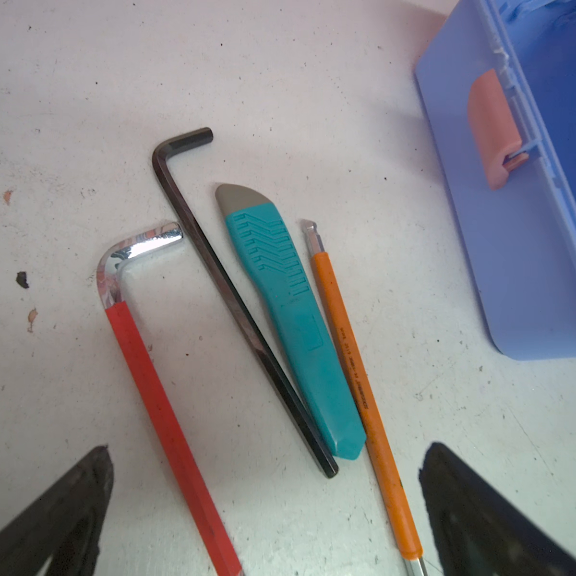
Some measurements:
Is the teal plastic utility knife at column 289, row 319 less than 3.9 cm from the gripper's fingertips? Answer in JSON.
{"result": false}
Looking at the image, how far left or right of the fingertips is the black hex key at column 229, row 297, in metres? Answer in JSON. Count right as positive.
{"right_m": -0.017}
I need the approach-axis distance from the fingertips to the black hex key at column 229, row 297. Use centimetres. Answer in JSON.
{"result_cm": 9.4}
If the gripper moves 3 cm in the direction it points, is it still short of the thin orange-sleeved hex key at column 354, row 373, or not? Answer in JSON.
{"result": true}
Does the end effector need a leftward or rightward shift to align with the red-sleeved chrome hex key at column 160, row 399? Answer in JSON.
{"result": "left"}
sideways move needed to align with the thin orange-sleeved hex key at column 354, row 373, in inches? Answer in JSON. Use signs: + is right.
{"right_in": 2.1}
